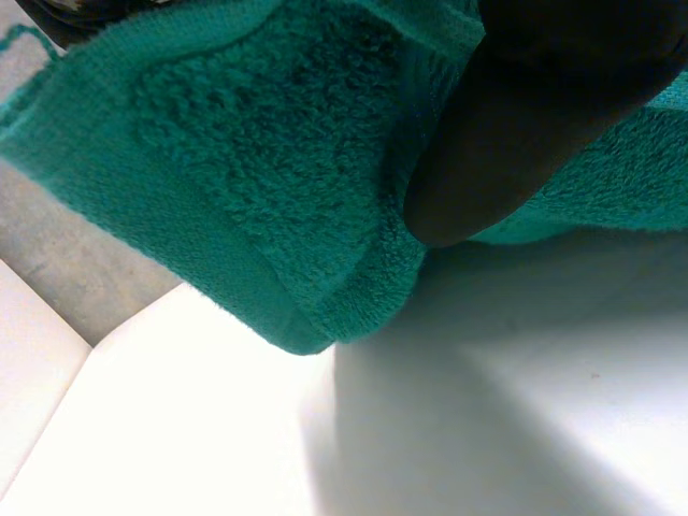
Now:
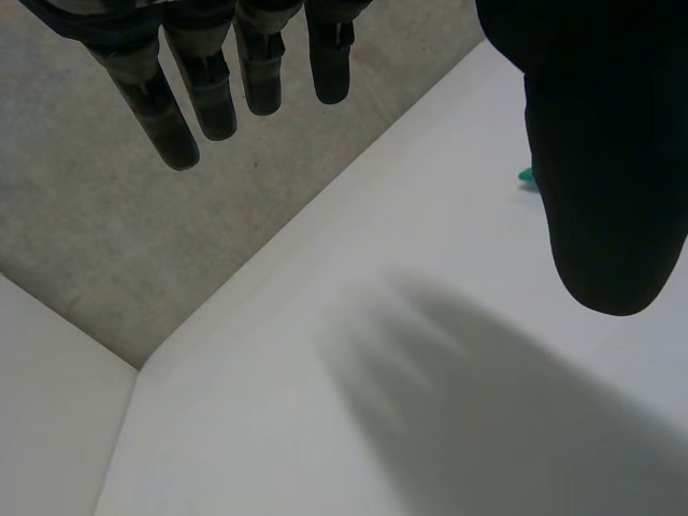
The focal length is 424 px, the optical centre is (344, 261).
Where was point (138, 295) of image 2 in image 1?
[105, 271]
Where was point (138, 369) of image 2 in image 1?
[92, 346]
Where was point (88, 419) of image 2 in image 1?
[29, 386]
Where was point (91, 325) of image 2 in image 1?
[53, 294]
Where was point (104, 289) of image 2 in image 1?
[72, 260]
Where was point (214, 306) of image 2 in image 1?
[179, 294]
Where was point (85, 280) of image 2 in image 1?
[54, 248]
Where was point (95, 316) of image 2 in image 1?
[58, 286]
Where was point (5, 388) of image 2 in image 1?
out of view
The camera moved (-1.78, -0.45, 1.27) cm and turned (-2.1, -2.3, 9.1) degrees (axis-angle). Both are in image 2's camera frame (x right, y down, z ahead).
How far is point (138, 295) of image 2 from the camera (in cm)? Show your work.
In image 1: (105, 271)
Lens distortion: small
Without the rotation = (105, 271) rotated by (2.1, 2.3, -9.1) degrees = (131, 291)
Disparity in x = 131 - 138 = -7 px, too small to triangulate
Depth: about 64.0 cm
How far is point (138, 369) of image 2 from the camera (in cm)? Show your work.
In image 1: (92, 346)
Lens distortion: small
Without the rotation = (92, 346) rotated by (2.1, 2.3, -9.1) degrees = (131, 365)
Disparity in x = 131 - 138 = -7 px, too small to triangulate
Depth: about 67.0 cm
